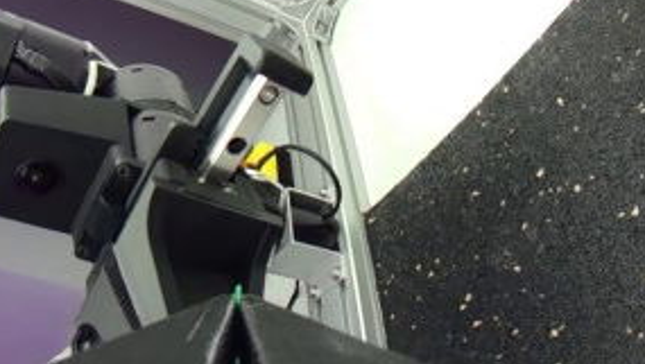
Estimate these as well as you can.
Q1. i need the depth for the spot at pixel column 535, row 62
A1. The spot at pixel column 535, row 62 lies at roughly 374 millimetres from the camera.

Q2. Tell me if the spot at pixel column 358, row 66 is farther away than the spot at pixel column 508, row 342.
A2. Yes.

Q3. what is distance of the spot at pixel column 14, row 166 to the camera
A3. Along the camera's viewing axis, the spot at pixel column 14, row 166 is 158 millimetres out.

